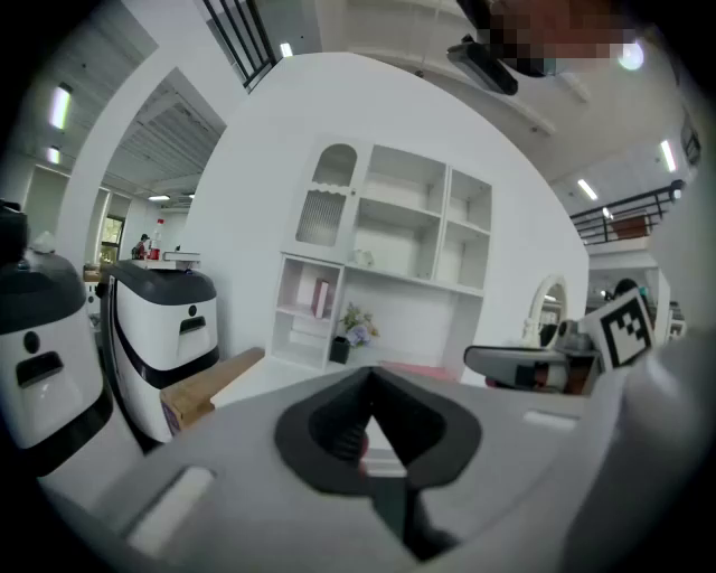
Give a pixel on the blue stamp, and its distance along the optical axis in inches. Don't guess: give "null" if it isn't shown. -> null
What's the as-the-crow-flies distance from the dark red book at x=321, y=297 to the spot at x=412, y=285? Reply in plain English. Don't guess: give "null" if it isn't shown. -> I'd say 21.0 inches.
Estimate depth: the spot at x=385, y=206. Reply in plain English. -> Roughly 29.5 inches.
camera to the spot at x=302, y=283 distance pls
Reply in plain English. -> The depth is 37.0 inches.
